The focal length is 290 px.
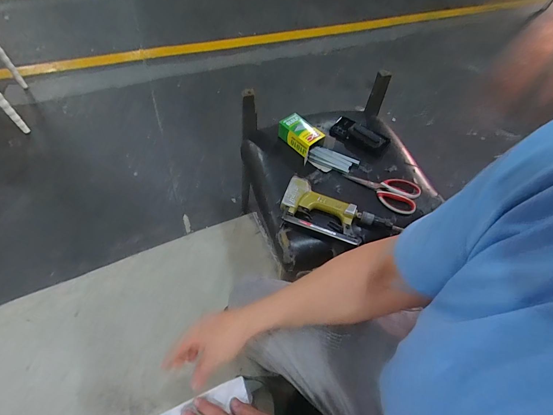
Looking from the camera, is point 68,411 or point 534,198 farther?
point 68,411

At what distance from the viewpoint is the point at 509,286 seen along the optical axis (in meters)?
0.214

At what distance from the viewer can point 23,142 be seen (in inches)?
56.50

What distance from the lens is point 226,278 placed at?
41.35 inches

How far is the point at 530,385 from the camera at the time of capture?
194mm

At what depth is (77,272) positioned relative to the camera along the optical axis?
1106mm

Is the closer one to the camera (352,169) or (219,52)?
(352,169)

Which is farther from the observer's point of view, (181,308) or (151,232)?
(151,232)

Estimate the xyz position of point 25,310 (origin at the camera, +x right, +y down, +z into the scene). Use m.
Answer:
(-0.829, 0.341, 0.962)

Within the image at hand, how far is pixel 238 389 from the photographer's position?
51.3 centimetres

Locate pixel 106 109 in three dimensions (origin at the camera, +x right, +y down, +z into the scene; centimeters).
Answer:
(-93.4, -54.1, 160.3)

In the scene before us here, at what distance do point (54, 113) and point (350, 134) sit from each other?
5.211 ft

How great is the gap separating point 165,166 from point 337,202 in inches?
38.22

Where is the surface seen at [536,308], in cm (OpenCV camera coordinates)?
(17.1, 6.6, 19.3)

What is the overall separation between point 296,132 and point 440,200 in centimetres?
41.5

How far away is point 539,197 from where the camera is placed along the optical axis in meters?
0.207

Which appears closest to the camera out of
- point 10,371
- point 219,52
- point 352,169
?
point 352,169

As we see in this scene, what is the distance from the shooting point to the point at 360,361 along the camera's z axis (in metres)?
0.432

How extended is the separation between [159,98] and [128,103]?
0.170 metres

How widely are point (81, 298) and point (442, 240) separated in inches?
45.59

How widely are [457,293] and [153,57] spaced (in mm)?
2191

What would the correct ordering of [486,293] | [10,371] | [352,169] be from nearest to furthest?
[486,293] < [352,169] < [10,371]

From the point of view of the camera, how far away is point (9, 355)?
89.2cm
